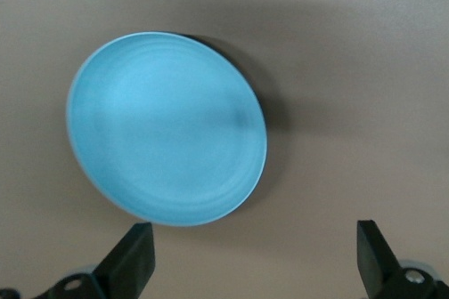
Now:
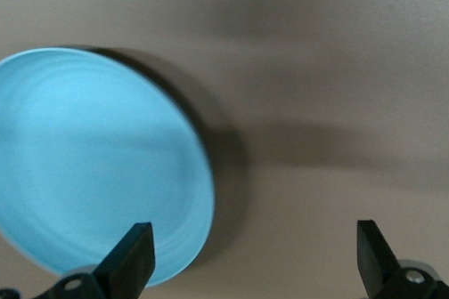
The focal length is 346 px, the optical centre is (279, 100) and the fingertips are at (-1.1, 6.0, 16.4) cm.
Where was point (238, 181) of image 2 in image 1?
[282, 139]
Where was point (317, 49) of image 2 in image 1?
[348, 45]
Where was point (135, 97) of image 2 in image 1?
[209, 72]
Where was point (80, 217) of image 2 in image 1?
[149, 168]
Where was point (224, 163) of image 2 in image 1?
[272, 125]
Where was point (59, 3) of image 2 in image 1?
out of view
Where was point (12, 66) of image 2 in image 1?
[116, 45]
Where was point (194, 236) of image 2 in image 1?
[244, 183]
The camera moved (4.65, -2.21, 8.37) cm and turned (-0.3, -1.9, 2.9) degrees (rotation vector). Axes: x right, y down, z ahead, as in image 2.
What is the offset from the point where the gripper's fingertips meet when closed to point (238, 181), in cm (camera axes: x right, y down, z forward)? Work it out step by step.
Match in image 1: (282, 139)
Lens distortion: small
With the camera's turn undone = (282, 139) rotated by (0.3, 1.9, -2.9) degrees = (295, 137)
Disparity in x = 295 - 238 = 57 px
Pixels from centre = 295 - 279 = 16 px
Depth = (focal length · move right - pixels from centre · move ahead) / disparity = (346 · 4.65 - 16 · 8.37) / 57 = (1608.9 - 133.92) / 57 = 1474.98 / 57 = 25.9 cm
Right of the camera = (x - centre x) · depth / focal length = (238 - 279) · 25.9 / 346 = -3.1 cm
Down from the camera = (y - centre y) · depth / focal length = (181 - 100) · 25.9 / 346 = 6.1 cm
From the fingertips = (right, down, depth) - fingertips = (-3.1, 6.1, 25.9) - (-1.1, 6.0, 16.4) = (-2.0, 0.1, 9.5) cm
Between the fingers? no
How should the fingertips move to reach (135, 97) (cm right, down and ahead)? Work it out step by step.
Match in image 1: (209, 72)
Lens distortion: small
With the camera's turn undone = (209, 72) rotated by (0.3, 1.9, -2.9) degrees = (219, 74)
Disparity in x = 219 - 135 = 84 px
Pixels from centre = 219 - 279 = -60 px
Depth = (focal length · move right - pixels from centre · move ahead) / disparity = (346 · 4.65 - (-60) · 8.37) / 84 = (1608.9 - (-502.2)) / 84 = 2111.1 / 84 = 25.1 cm
Right of the camera = (x - centre x) · depth / focal length = (135 - 279) · 25.1 / 346 = -10.4 cm
Down from the camera = (y - centre y) · depth / focal length = (97 - 100) · 25.1 / 346 = -0.2 cm
From the fingertips = (right, down, depth) - fingertips = (-10.4, -0.2, 25.1) - (-1.1, 6.0, 16.4) = (-9.3, -6.2, 8.7) cm
Between the fingers? no
